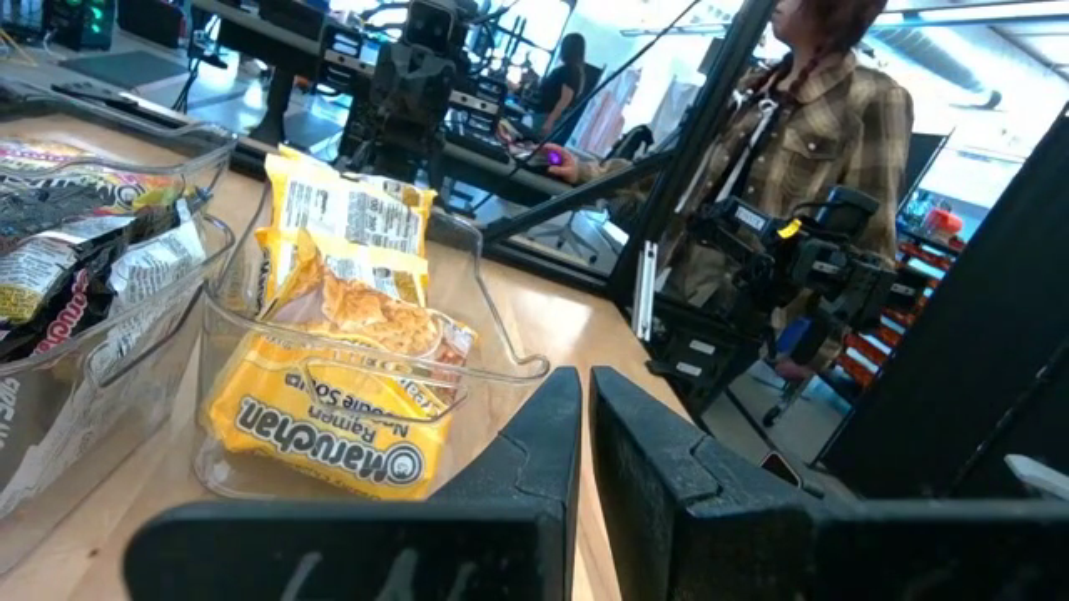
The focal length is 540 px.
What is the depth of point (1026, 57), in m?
3.562
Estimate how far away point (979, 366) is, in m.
2.187
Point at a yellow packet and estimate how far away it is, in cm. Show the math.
Pixel: (369, 453)
Opposite edges: (221, 376), (442, 448)
Size in the image = √((442 − 221)² + (448 − 376)²) = 232 px
Physical size ≈ 11.4 cm
Depth = focal length × physical size ÷ size in the image = 540 × 11.4 ÷ 232 = 26.5 cm
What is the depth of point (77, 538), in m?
0.216
